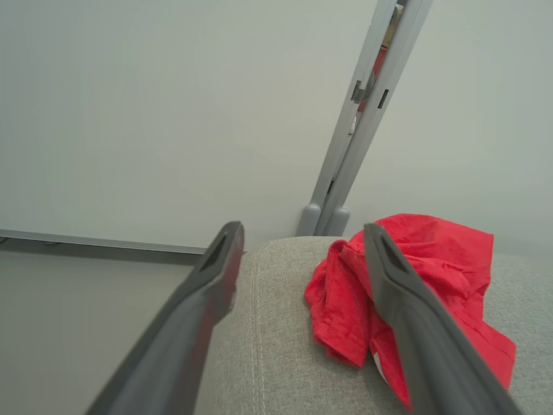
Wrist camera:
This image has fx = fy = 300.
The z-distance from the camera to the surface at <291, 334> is 264 millimetres.
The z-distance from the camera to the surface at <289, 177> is 622 millimetres.
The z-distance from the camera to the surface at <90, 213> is 617 millimetres.
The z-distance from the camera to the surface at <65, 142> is 531 millimetres.
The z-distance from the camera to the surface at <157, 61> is 478 millimetres.
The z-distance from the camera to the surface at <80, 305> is 605 millimetres.
